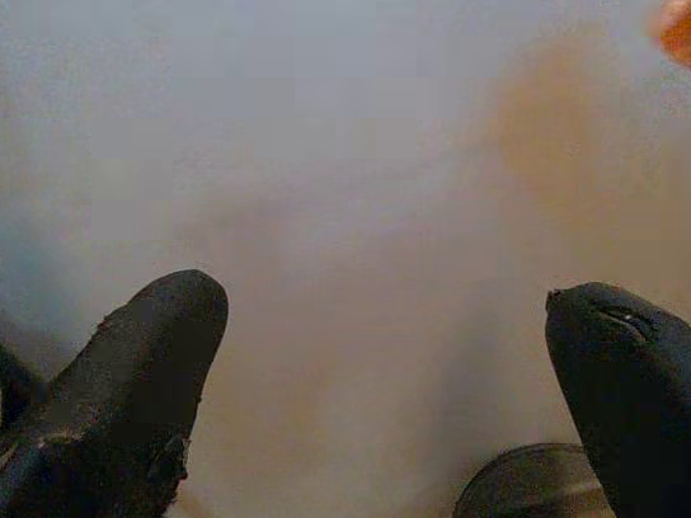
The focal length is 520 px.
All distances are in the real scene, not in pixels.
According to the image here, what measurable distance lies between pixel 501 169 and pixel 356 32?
14.7 cm

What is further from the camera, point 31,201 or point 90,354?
point 31,201

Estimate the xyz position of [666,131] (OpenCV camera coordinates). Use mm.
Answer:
(234, -93, 379)

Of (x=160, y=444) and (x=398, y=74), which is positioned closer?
(x=160, y=444)

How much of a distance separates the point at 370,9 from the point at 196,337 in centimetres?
24.1

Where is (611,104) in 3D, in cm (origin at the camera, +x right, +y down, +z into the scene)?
(18.0, -10.5, 35.2)

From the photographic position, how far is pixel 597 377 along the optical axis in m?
0.08

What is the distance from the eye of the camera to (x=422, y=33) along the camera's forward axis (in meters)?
0.29

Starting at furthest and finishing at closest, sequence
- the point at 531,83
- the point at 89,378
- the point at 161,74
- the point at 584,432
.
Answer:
the point at 531,83, the point at 161,74, the point at 584,432, the point at 89,378

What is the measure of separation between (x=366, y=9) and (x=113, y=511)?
0.887 feet

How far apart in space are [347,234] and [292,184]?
0.06m

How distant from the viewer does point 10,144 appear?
273 millimetres

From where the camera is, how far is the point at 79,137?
11.02 inches

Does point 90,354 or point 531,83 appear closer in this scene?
point 90,354

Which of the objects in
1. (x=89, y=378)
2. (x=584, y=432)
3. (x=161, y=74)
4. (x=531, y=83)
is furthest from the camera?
(x=531, y=83)

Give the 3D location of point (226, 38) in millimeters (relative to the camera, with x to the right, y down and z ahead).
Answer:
(-61, -114, 267)

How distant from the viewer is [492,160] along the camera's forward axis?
0.36m

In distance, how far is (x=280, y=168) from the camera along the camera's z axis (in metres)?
0.32

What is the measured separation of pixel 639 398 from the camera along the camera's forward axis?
0.237 feet

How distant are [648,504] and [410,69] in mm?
273

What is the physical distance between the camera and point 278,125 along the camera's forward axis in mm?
304

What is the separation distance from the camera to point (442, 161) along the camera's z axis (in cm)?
35.0

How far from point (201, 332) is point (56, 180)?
25.3 centimetres
